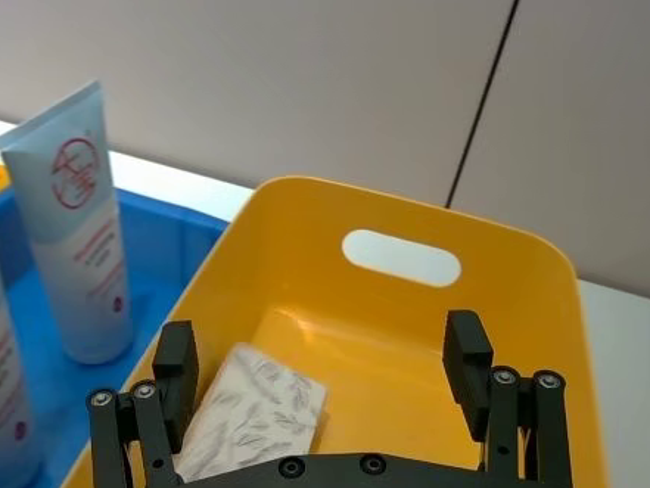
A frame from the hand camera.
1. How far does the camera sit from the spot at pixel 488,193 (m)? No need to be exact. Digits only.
0.54
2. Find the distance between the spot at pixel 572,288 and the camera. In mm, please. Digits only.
312
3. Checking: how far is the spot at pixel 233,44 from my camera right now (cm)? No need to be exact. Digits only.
51
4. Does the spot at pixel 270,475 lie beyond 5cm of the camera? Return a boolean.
true
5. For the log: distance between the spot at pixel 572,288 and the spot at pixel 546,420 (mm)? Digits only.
185
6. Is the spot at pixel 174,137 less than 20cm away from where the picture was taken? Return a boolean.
false
